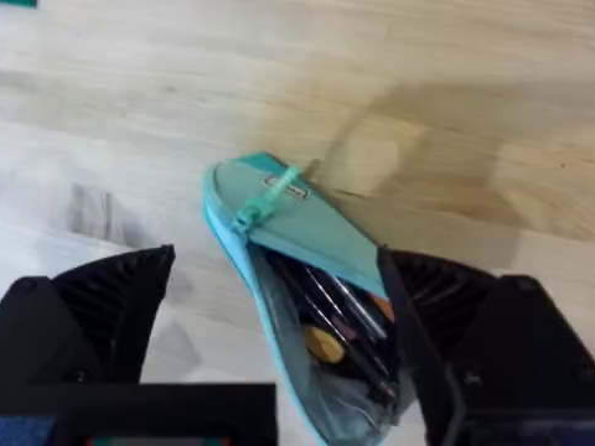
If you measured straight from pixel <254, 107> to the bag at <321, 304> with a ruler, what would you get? 16.9 cm.
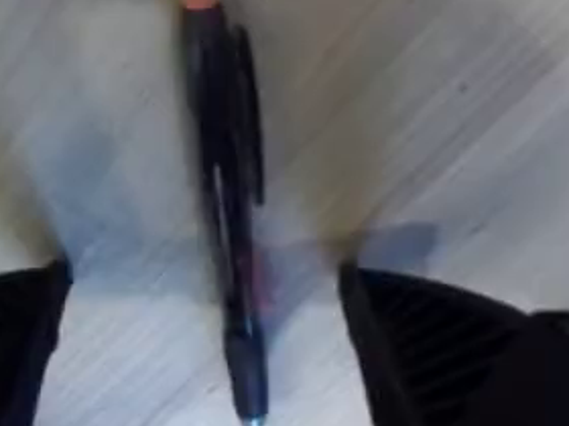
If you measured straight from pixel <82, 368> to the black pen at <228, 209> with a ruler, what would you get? 7.6 cm.
